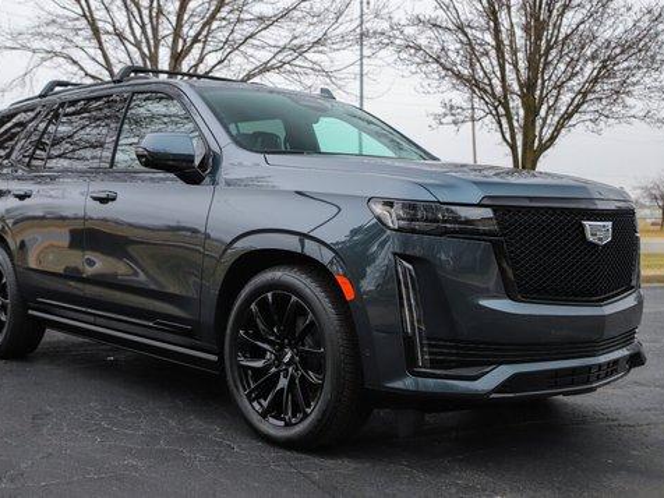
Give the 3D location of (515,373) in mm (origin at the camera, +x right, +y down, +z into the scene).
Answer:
(741, 502, 3259)

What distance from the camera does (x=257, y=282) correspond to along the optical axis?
3729mm

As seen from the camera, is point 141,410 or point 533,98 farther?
point 533,98

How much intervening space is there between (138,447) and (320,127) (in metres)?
2.08

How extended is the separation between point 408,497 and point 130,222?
2178 mm

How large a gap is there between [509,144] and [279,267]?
1267 cm

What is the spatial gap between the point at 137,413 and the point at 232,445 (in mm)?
797

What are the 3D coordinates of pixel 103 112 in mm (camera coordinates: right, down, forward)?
(-1425, -855, 4929)

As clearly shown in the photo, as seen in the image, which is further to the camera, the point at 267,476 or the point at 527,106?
the point at 527,106

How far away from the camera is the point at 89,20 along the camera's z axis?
13.3 m

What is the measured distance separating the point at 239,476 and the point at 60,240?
7.51ft

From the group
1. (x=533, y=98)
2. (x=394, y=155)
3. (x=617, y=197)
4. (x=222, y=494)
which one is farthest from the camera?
(x=533, y=98)

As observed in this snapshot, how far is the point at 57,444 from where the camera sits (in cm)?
366

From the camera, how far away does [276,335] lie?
3.71 meters

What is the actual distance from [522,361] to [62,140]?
3424mm

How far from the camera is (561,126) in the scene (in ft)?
50.4

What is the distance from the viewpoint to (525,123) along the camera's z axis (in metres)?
15.0

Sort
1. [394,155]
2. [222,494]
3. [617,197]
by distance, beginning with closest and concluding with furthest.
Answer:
[222,494] → [617,197] → [394,155]

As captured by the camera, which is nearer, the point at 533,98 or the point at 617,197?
the point at 617,197

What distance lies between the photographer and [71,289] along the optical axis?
4.83 meters

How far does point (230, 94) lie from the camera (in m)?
4.58

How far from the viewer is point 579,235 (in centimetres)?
354

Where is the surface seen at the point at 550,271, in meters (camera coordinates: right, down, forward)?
(0.92, 0.09, 3.42)
